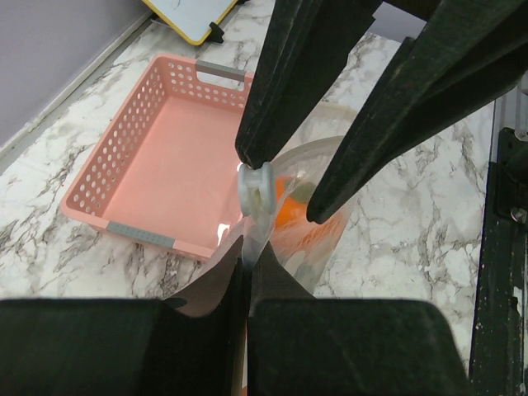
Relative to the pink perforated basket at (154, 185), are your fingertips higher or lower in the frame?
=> lower
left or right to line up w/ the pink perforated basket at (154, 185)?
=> left
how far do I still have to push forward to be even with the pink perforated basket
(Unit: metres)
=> 0.25
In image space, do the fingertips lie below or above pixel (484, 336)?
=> above
